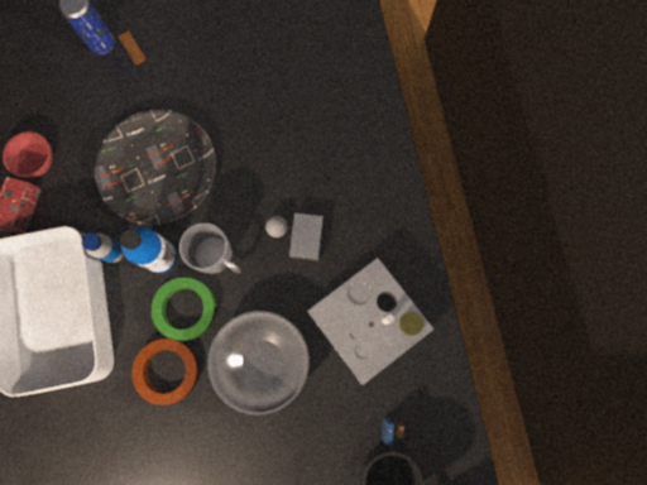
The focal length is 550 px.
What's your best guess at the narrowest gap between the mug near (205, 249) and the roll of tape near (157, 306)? 1.8cm.
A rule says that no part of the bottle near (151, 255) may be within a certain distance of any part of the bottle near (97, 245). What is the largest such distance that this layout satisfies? 3.9cm.
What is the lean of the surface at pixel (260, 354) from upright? 90°.
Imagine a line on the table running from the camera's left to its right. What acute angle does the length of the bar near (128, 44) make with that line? 58°.
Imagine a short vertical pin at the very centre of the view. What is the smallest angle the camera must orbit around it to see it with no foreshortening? 79°.
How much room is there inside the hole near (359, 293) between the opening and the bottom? 0.5cm.
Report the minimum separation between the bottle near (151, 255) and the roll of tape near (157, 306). 2.4cm.
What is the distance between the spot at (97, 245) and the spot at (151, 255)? 10.4cm.
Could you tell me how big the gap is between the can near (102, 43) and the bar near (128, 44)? 0.9cm.
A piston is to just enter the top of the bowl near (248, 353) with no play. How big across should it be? 16.4cm.
